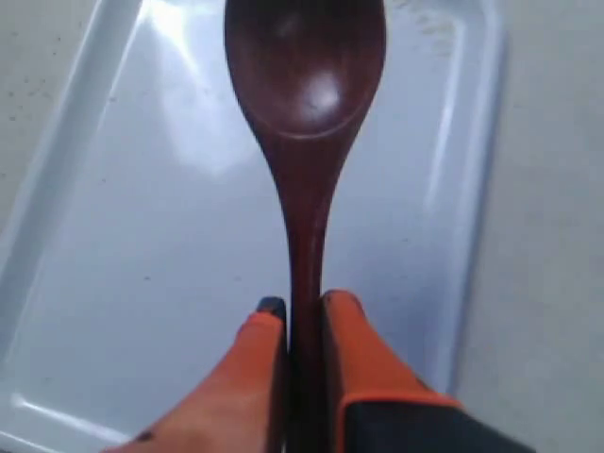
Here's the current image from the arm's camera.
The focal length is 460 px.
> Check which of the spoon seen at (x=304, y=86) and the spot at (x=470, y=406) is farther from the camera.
The spot at (x=470, y=406).
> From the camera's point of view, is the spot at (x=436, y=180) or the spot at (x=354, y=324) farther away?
The spot at (x=436, y=180).
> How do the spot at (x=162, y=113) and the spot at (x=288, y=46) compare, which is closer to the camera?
The spot at (x=288, y=46).
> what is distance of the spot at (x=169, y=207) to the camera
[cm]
21.8 centimeters.
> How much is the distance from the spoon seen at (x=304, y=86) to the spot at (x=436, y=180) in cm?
12.1 centimeters.
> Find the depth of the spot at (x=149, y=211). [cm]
21.8 centimeters.
